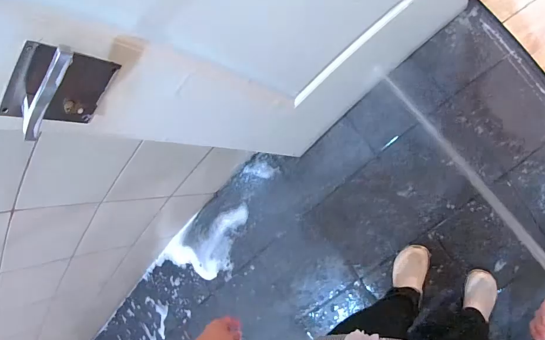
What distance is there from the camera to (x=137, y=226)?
1.38 m

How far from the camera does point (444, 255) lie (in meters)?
1.07

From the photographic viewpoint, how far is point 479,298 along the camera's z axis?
0.94 meters

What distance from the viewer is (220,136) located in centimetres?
88.0

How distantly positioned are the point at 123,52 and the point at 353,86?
2.504ft

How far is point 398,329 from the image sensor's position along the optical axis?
3.146ft

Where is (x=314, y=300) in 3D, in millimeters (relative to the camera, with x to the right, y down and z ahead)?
(150, 500, 1330)

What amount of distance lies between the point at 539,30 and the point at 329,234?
3.407 feet

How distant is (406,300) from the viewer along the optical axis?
0.98 metres

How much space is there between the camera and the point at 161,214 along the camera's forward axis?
1.45 meters

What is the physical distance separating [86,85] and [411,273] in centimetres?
104.8

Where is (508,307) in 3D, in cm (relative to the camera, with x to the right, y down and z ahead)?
(76.8, 45.5, 95.5)

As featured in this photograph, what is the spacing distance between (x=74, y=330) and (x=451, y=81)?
2.15 m

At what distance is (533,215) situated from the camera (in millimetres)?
935

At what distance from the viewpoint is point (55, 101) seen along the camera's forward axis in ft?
1.54

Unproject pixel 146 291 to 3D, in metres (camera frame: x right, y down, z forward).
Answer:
(-0.697, 0.607, 1.777)
